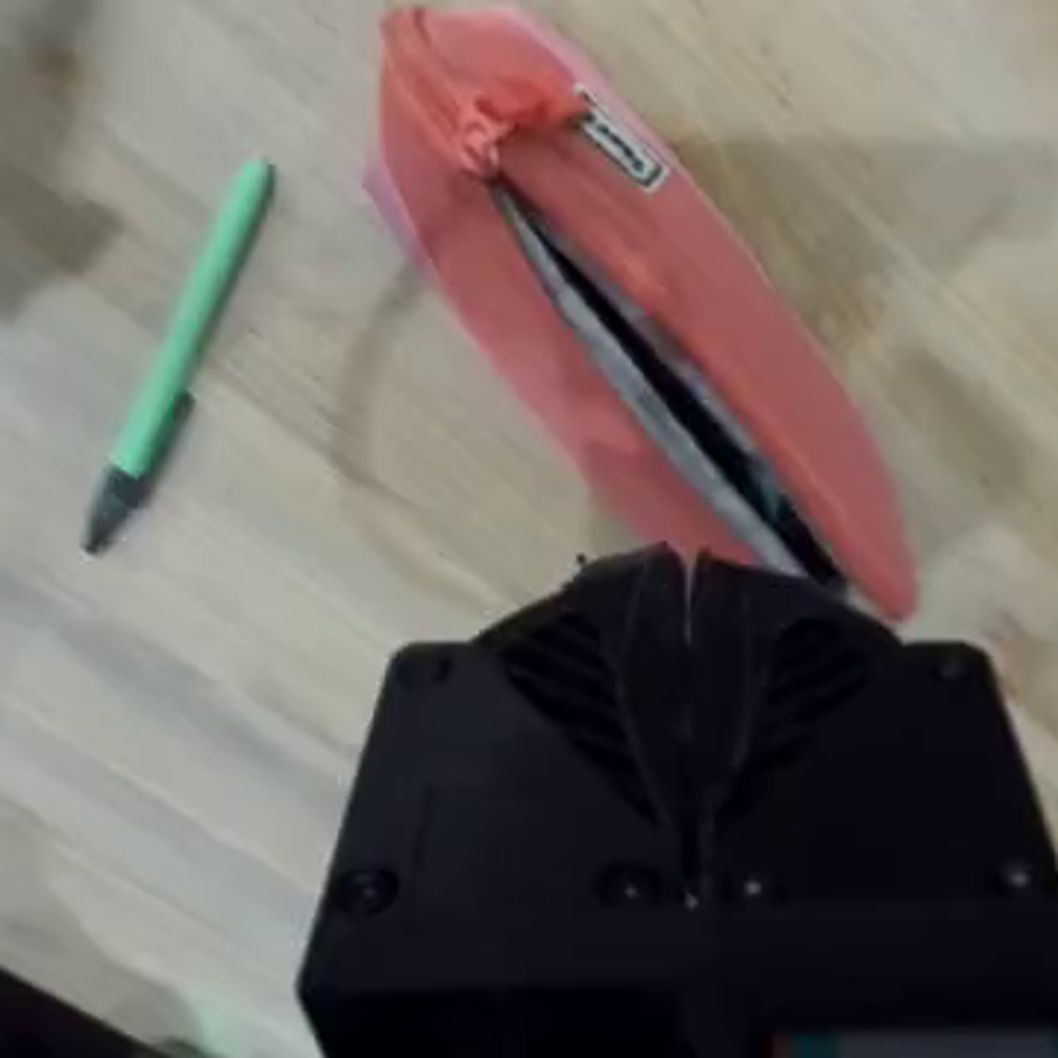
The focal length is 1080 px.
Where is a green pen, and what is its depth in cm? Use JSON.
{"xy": [160, 407], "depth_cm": 35.5}
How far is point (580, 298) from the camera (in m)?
0.269
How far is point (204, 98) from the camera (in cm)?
33.6
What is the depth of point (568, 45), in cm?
33.5
